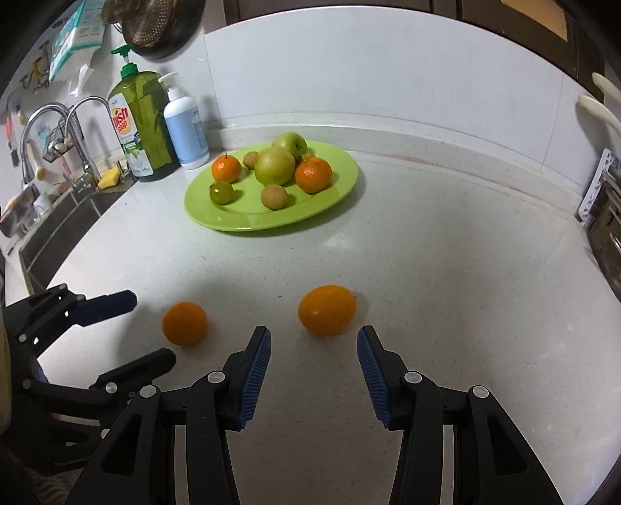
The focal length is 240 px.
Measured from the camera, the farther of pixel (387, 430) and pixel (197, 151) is pixel (197, 151).
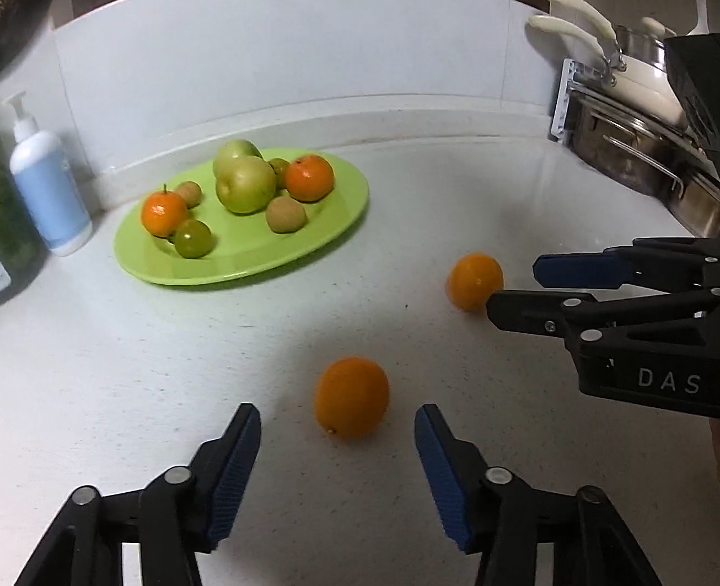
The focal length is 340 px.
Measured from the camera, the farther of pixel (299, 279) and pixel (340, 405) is pixel (299, 279).
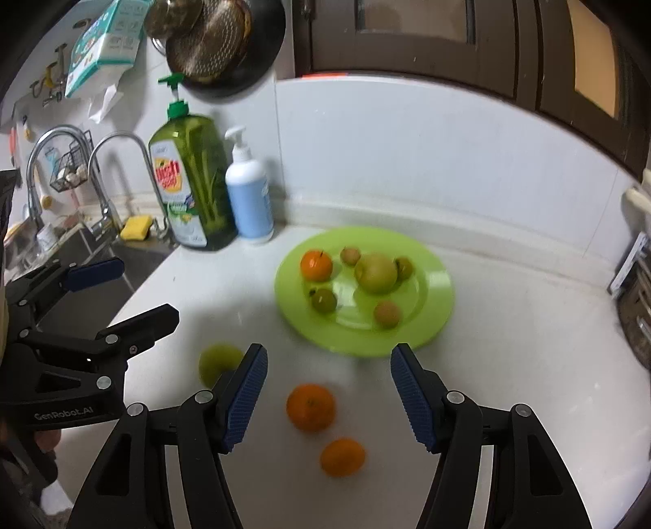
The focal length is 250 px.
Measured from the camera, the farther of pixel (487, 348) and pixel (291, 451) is pixel (487, 348).
